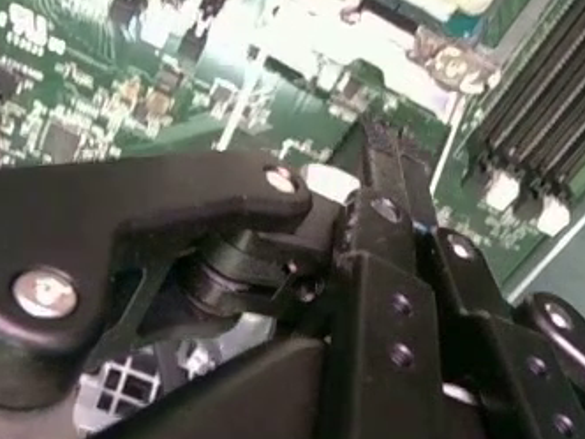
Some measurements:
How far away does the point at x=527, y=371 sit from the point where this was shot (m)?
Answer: 0.091 m
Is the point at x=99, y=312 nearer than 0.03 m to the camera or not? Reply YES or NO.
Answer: NO
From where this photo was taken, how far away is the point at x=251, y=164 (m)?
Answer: 0.114 m
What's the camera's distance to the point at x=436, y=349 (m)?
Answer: 0.087 m
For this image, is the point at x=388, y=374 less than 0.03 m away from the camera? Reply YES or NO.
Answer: NO
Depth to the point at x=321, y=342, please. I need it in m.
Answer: 0.088 m
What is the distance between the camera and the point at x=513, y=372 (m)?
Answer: 0.089 m
